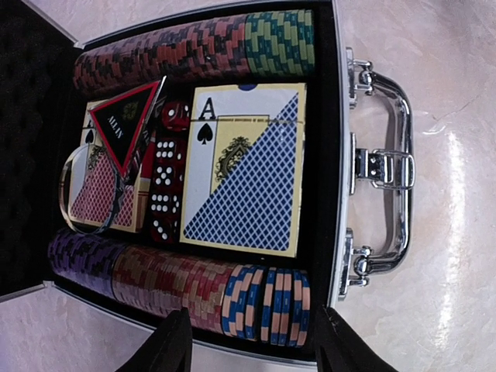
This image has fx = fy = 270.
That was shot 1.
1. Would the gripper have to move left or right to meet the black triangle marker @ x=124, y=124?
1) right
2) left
2
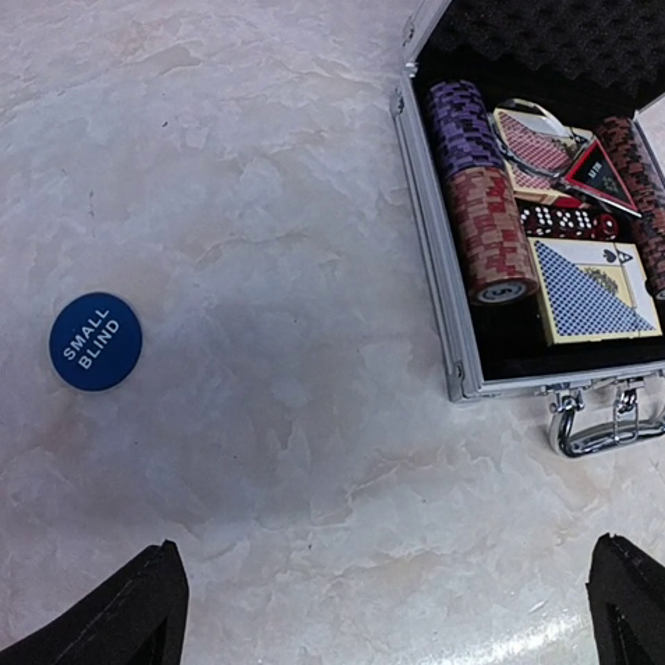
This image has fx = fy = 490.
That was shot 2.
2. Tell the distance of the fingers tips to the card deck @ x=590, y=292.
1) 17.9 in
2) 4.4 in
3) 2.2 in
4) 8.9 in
4
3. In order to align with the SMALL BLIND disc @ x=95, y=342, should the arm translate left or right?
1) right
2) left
2
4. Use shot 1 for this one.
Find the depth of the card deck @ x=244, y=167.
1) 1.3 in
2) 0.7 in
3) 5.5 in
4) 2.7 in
3
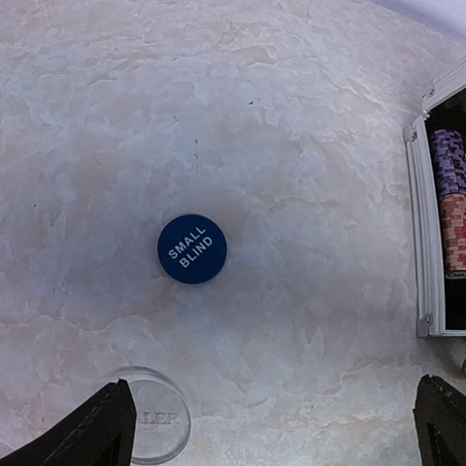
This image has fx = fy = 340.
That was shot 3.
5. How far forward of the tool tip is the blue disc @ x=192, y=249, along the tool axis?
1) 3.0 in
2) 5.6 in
2
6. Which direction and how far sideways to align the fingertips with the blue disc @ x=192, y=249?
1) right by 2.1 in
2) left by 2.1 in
2
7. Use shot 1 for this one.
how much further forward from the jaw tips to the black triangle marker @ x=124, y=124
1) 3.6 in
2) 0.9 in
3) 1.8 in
1
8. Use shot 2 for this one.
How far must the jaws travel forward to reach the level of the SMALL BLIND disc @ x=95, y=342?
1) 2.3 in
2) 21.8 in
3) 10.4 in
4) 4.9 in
4
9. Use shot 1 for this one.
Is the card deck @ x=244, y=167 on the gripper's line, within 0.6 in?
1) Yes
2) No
2
